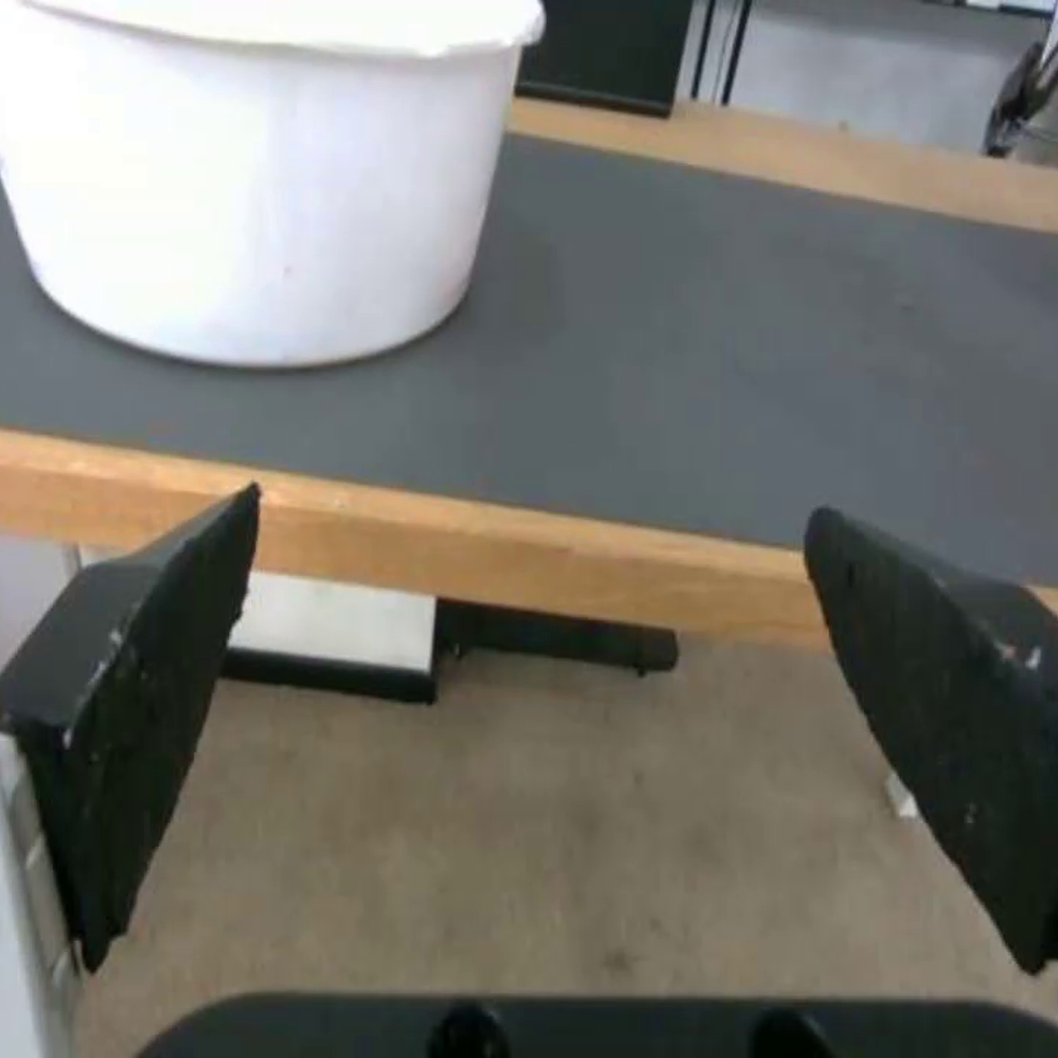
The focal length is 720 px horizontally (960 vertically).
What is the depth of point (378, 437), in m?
0.258
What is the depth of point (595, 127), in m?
0.613
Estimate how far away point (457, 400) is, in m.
0.281
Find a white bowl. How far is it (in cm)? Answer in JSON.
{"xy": [241, 160], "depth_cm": 22.3}
